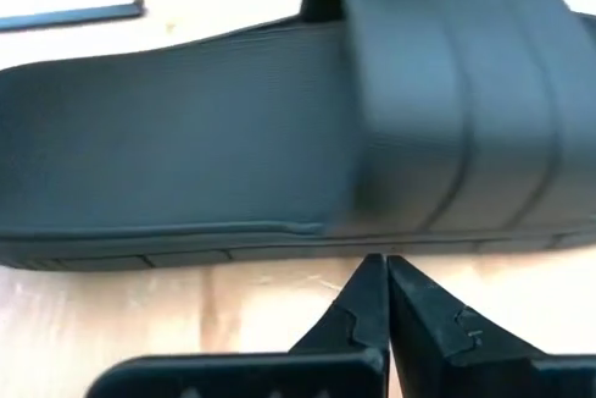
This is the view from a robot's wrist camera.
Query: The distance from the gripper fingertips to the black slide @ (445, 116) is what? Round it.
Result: ~4 centimeters
